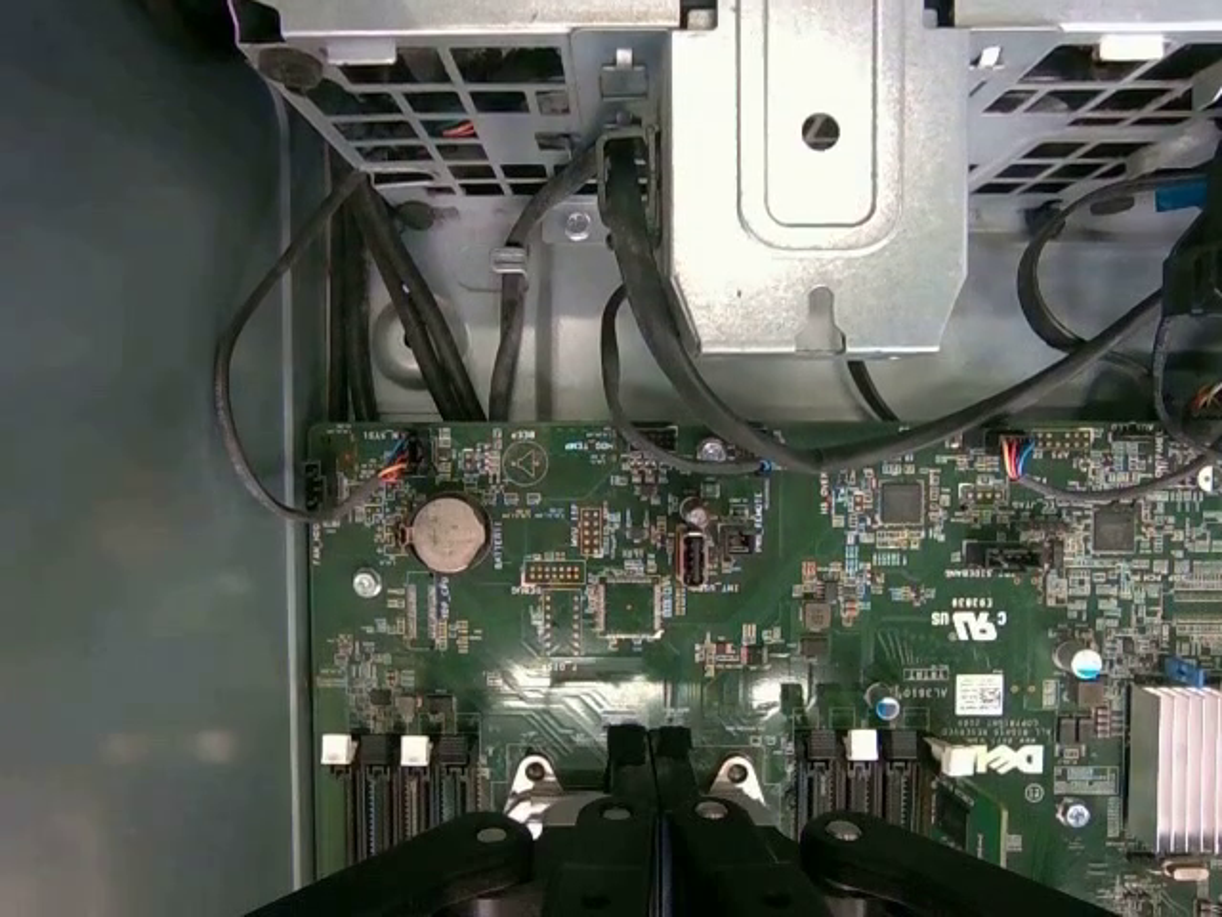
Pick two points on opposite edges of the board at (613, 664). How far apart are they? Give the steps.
True span ~ 23.4 cm
Opposite edges: (314, 659), (1163, 675)
Span in the image = sqrt((1163 - 314)**2 + (675 - 659)**2) = 849 px
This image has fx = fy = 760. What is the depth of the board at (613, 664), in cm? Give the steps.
Distance = focal length * true span / span in the image = 760 * 23.4 / 849 = 20.9 cm
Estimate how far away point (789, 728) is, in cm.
20.8
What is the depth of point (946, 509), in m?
0.205
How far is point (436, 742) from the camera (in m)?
0.201
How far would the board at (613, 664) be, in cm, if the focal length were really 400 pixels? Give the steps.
Distance = focal length * true span / span in the image = 400 * 23.4 / 849 = 11.0 cm
